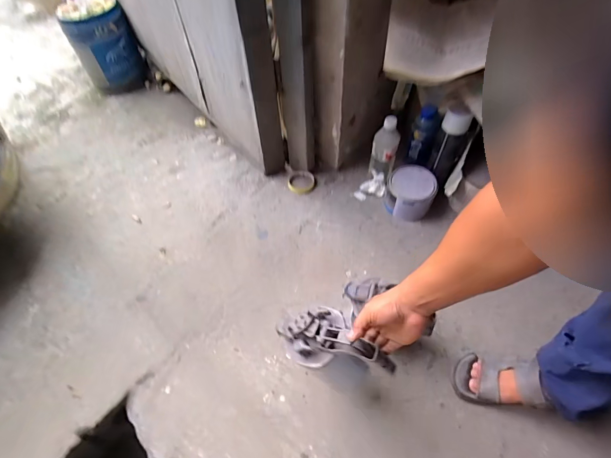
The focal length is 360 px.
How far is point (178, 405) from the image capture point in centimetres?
76.3

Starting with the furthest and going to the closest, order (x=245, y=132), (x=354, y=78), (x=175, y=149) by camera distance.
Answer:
(x=175, y=149), (x=245, y=132), (x=354, y=78)

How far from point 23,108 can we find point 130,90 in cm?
52.3

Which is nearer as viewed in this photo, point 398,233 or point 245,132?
point 398,233

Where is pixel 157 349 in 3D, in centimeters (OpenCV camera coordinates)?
(-34.7, 28.1, 83.7)

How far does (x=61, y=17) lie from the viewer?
1.51m

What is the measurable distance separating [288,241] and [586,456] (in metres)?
0.79

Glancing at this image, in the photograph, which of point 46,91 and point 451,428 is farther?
point 46,91

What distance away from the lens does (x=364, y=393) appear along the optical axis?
76.3cm

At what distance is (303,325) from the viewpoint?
23.38 inches

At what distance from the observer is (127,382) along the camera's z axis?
79.3 cm

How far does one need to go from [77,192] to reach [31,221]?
0.583ft

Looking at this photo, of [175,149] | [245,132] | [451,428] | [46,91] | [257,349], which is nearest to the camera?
[451,428]

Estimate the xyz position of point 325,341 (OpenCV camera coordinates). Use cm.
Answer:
(3.1, 18.0, 57.3)

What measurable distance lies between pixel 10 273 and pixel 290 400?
0.92 m

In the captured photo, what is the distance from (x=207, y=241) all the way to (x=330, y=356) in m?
0.56

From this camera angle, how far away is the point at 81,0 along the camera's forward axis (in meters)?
1.55

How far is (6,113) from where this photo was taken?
1.75 metres

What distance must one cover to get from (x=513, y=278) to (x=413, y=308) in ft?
0.46

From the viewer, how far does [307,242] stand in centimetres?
101.2

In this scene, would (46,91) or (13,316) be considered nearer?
(13,316)

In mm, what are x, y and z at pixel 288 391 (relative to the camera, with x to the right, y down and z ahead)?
(-37, 352, 775)

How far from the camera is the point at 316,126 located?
104.2 centimetres
